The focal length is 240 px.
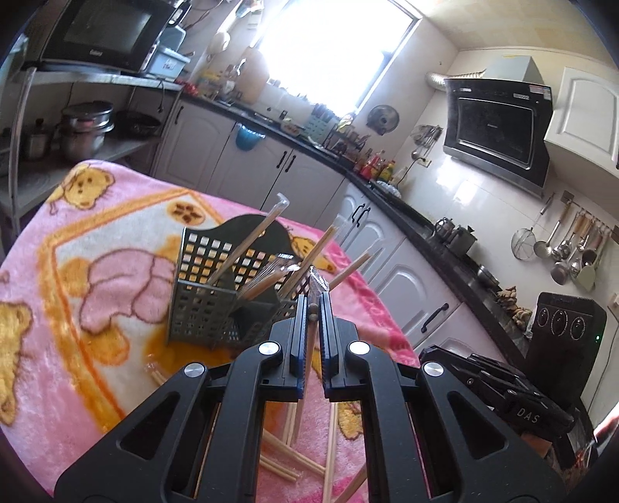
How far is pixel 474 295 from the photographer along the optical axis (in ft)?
1.811

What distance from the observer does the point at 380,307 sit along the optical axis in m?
0.587

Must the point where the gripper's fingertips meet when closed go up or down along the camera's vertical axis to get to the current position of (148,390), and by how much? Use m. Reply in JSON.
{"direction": "down", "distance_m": 0.114}

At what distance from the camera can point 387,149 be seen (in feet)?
6.715

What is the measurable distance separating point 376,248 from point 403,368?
1.054 m

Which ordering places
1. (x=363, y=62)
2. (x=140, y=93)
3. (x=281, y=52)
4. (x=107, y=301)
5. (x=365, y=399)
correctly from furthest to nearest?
(x=363, y=62) → (x=281, y=52) → (x=140, y=93) → (x=107, y=301) → (x=365, y=399)

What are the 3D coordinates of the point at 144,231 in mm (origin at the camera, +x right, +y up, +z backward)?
(-293, 27, -352)

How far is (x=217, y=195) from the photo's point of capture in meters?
1.535

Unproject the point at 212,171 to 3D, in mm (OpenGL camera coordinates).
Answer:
(-632, 495, -1431)

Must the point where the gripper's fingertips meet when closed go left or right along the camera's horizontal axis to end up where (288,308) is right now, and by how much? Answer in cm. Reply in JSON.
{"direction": "left", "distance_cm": 2.3}

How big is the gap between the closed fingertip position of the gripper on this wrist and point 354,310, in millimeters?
413

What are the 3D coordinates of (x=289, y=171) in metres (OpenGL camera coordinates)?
(-0.128, 0.499, -1.521)

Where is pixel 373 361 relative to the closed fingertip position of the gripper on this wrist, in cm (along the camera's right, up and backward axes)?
(2.2, -0.3, 6.0)

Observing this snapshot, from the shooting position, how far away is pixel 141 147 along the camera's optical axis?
97.1 cm

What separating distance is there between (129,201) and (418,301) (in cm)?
88.6

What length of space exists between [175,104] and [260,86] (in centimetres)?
79.6

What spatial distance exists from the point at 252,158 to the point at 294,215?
507 millimetres

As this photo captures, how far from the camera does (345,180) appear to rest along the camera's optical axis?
159.0 cm

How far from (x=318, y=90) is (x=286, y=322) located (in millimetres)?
2226

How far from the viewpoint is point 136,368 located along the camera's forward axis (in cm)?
18.1

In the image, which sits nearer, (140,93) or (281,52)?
(140,93)

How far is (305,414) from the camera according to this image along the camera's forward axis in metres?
0.250

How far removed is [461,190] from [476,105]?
59.6cm

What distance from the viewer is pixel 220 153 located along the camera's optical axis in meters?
1.375

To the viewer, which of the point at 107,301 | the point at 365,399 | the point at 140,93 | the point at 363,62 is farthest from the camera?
the point at 363,62

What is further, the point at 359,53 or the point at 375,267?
the point at 359,53

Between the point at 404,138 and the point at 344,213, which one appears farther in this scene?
the point at 404,138
